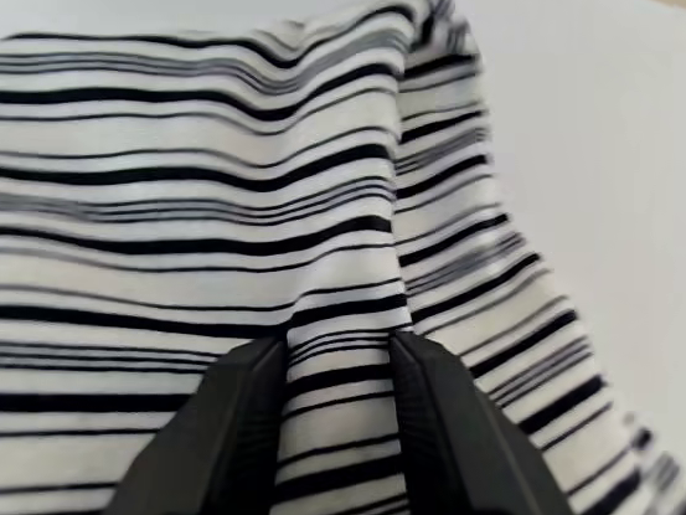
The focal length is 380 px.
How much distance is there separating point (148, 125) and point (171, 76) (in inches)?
0.72

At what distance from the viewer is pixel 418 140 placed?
0.137 metres

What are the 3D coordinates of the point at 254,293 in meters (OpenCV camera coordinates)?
(-0.024, 0.010, 0.101)

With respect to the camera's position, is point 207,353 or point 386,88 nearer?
point 207,353

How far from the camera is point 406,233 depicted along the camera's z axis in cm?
12.4

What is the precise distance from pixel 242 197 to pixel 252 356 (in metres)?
0.054

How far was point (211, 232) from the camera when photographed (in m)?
0.105

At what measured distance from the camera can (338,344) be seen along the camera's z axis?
0.302 feet

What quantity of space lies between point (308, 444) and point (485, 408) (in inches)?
1.67

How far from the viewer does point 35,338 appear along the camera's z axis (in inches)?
3.35

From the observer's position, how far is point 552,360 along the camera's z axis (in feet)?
0.340

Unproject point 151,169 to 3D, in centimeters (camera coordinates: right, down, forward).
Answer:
(-5.3, -2.4, 11.0)

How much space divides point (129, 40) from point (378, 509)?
156 millimetres

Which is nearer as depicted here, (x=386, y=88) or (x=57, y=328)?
(x=57, y=328)

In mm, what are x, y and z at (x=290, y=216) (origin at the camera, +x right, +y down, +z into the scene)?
(-15, -12, 111)

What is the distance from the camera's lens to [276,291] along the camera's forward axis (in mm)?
101

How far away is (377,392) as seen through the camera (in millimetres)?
89

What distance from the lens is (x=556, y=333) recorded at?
0.108m

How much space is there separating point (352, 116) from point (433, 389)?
85mm

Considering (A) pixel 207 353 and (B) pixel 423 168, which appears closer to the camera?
(A) pixel 207 353

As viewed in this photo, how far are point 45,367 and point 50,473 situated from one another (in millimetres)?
22
